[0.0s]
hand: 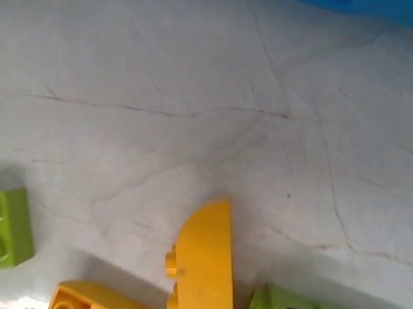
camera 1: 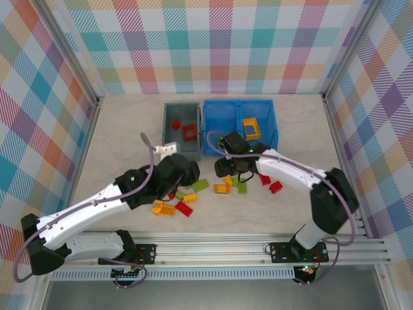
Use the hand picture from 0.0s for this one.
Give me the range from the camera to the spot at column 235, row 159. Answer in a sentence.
The z-distance from the camera to the spot at column 235, row 159 is 18.1 cm.

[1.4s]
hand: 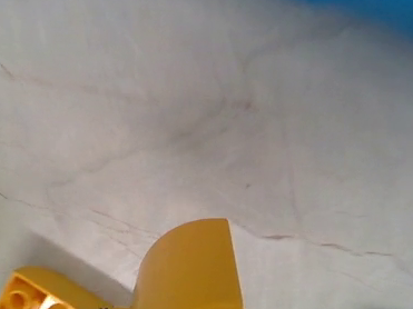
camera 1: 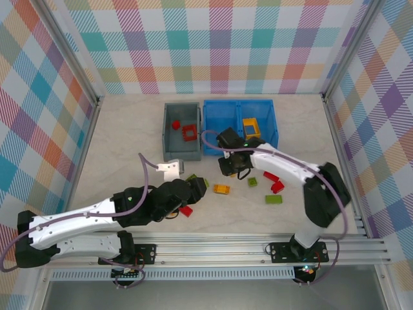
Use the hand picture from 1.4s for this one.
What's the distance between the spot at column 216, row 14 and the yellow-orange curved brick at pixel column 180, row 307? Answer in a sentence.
The estimated distance from the yellow-orange curved brick at pixel column 180, row 307 to the spot at column 216, row 14 is 13.3 cm.

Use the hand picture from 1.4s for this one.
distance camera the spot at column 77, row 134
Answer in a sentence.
The z-distance from the camera to the spot at column 77, row 134 is 17.3 cm.

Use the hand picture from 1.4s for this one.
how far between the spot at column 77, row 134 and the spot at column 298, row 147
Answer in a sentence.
The Euclidean distance from the spot at column 77, row 134 to the spot at column 298, row 147 measures 8.8 cm.

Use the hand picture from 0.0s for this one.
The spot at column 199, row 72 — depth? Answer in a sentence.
The spot at column 199, row 72 is at a depth of 18.1 cm.

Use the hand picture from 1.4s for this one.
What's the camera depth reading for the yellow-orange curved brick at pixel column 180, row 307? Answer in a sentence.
The camera's distance to the yellow-orange curved brick at pixel column 180, row 307 comes out to 6.4 cm.

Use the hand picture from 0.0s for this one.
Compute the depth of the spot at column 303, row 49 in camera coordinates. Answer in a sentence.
The spot at column 303, row 49 has a depth from the camera of 17.9 cm.

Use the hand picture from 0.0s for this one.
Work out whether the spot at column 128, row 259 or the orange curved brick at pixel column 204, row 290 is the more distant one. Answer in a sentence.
Depth comparison of the spot at column 128, row 259 and the orange curved brick at pixel column 204, row 290: the farther is the spot at column 128, row 259.

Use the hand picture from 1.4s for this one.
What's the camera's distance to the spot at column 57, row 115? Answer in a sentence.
Judging by eye, the spot at column 57, row 115 is 17.2 cm from the camera.

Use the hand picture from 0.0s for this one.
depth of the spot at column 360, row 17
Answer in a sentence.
From where the picture was taken, the spot at column 360, row 17 is about 17.8 cm away.

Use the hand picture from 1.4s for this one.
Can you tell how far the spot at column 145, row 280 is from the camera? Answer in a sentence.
In camera coordinates, the spot at column 145, row 280 has a depth of 8.0 cm.

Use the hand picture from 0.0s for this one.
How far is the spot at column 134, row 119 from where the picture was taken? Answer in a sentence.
The spot at column 134, row 119 has a depth from the camera of 18.3 cm.

